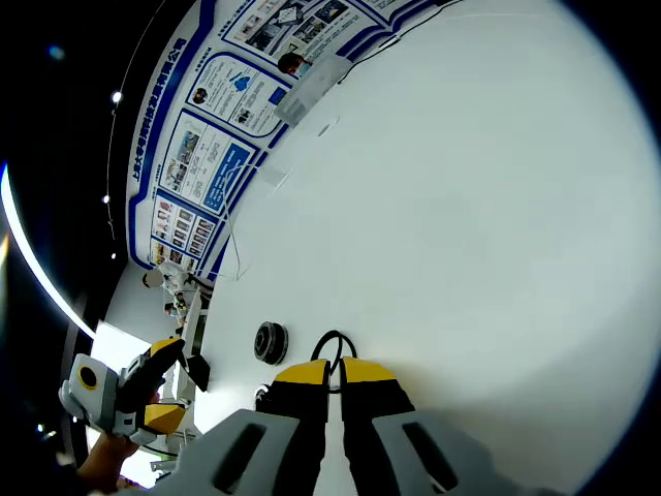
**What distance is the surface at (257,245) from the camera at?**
1.4 ft

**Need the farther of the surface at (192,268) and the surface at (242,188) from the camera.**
The surface at (192,268)

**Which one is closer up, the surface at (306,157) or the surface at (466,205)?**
The surface at (466,205)

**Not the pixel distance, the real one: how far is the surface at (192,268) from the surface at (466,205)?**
13.6 ft

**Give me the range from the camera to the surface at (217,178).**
7.2 ft

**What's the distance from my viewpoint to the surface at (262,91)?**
5.1 ft

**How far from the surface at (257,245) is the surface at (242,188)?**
7.5 ft

